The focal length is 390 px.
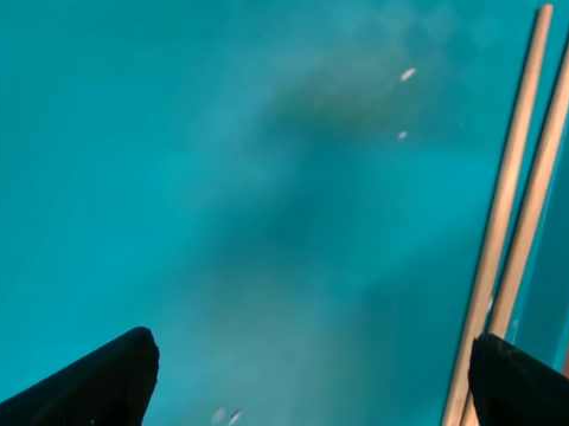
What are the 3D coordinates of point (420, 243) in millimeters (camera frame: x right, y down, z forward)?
(59, 13, 163)

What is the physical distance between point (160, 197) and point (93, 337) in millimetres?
75

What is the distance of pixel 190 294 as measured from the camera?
175mm

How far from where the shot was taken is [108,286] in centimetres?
17.7

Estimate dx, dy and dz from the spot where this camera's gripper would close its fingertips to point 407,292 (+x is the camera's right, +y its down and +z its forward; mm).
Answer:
(48, 2, 73)

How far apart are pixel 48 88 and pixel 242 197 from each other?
89 mm

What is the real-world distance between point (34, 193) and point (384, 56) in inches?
6.15

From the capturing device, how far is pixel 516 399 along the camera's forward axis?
7.2 cm

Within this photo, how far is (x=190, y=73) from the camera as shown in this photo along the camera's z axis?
0.157 metres

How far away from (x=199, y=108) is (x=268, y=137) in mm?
30

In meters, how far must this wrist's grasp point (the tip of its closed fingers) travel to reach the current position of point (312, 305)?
0.078

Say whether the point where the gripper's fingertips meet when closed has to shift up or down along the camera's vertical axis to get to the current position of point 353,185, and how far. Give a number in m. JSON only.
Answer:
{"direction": "up", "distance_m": 0.046}

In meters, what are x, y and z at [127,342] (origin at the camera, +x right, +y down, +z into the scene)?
(-0.034, 0.028, 0.087)

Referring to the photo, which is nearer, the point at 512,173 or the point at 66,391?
the point at 66,391

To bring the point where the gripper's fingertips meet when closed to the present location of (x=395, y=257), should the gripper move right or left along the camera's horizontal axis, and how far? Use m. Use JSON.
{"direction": "right", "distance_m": 0.042}

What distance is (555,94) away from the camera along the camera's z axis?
145mm

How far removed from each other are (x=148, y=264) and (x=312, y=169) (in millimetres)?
83

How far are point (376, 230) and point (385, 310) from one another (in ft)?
0.124

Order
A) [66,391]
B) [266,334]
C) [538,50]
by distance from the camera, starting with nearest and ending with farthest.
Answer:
[66,391], [538,50], [266,334]

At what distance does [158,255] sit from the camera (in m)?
0.173

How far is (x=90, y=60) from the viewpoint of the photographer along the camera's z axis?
15.9cm

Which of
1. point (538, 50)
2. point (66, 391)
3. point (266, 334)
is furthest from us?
point (266, 334)

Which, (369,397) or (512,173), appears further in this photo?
(369,397)

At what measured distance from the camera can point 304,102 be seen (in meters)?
0.155

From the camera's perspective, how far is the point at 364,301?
0.170m

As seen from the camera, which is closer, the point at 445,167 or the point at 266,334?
the point at 445,167

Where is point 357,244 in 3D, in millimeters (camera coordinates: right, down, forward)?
(32, 14, 165)
